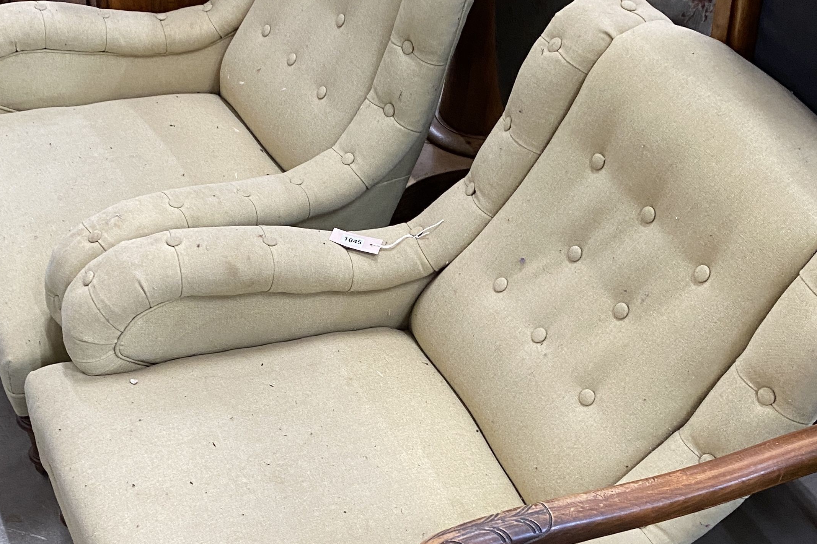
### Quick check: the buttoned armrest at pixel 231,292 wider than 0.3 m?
nope

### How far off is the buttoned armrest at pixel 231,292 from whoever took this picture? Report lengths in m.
2.31 m

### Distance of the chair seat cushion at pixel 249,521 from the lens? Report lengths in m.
2.17 m

